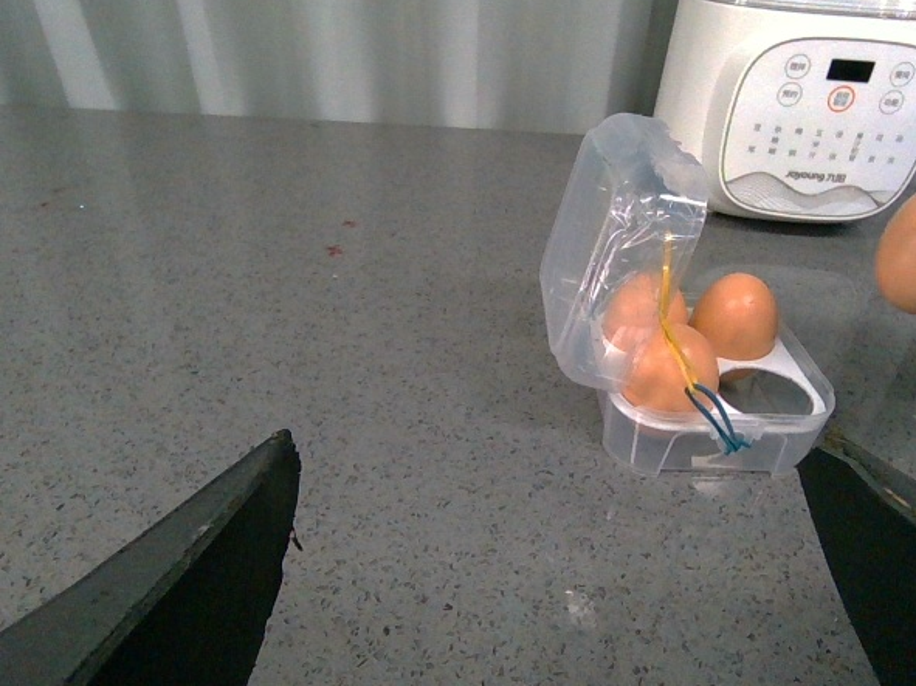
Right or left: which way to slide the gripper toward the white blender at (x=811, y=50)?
right
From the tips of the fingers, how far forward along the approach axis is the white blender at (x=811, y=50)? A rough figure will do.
39 centimeters
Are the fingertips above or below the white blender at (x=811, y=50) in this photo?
below
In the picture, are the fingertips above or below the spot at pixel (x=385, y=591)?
above
